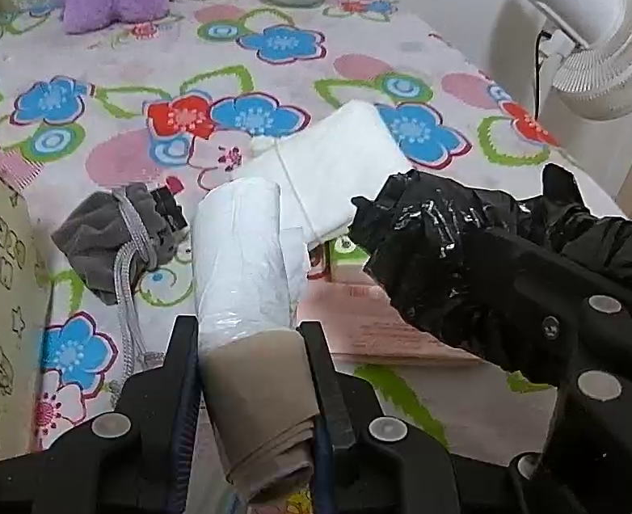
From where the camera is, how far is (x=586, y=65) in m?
0.653

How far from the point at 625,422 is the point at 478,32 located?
881 mm

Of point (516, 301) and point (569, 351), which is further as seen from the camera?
point (516, 301)

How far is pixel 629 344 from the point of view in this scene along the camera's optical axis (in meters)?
0.071

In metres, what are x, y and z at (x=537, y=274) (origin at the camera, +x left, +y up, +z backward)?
(-0.051, -0.005, -0.106)

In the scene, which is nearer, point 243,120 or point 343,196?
point 343,196

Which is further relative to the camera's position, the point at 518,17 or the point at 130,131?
the point at 518,17

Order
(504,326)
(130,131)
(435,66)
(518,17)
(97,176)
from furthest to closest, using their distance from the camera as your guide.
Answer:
(518,17)
(435,66)
(130,131)
(97,176)
(504,326)

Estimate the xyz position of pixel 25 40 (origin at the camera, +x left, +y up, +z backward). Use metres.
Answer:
(0.320, 0.240, -0.447)

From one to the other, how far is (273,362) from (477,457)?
137 millimetres

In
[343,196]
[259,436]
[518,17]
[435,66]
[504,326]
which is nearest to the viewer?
[259,436]

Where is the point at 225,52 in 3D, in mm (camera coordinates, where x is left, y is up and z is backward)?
(81, 188, -425)

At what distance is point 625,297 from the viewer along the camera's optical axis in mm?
86

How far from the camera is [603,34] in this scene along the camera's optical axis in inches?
24.33

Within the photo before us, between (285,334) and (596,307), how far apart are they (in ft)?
0.216

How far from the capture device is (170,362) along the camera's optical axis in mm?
101

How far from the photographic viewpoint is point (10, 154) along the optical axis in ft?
0.997

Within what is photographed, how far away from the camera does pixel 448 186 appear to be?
132mm

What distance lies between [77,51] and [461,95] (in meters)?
0.371

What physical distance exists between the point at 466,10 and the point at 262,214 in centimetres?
77.8

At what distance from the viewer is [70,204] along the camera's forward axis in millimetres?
275

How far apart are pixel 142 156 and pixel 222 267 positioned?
219 mm

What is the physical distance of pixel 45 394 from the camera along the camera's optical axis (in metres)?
0.193
